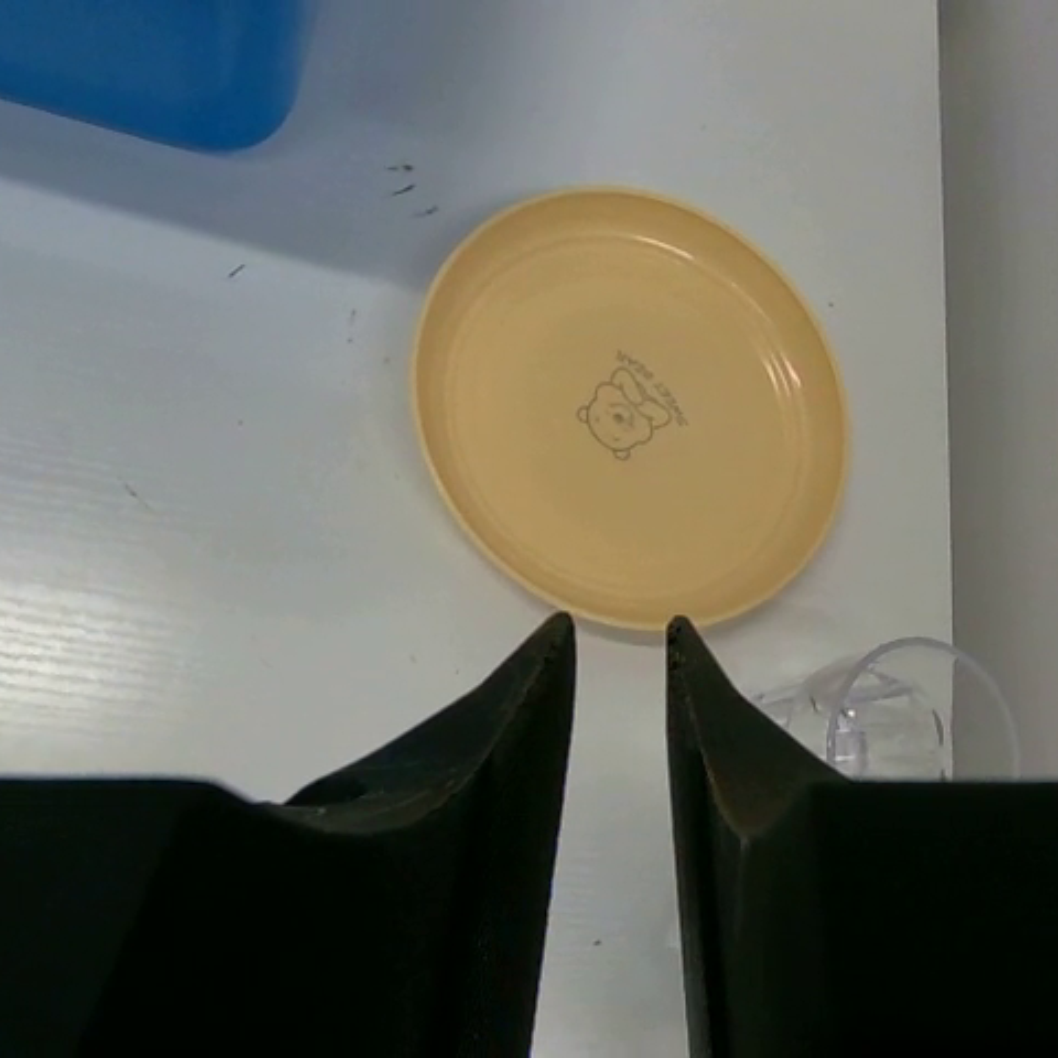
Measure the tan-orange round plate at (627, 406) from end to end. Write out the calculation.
Physical size: about 19.7 cm
Edge pixels: (463, 243), (794, 573)
Size in pixels = sqrt((794 - 463)^2 + (573 - 243)^2) = 467 px
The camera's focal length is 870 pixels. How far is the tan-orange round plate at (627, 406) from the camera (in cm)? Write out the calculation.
Depth = focal length * physical size / size in pixels = 870 * 19.7 / 467 = 36.7 cm
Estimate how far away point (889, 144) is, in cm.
48.8
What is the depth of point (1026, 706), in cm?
41.5
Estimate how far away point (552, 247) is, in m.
0.382
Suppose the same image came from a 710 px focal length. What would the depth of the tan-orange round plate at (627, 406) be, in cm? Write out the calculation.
Depth = focal length * physical size / size in pixels = 710 * 19.7 / 467 = 30.0 cm
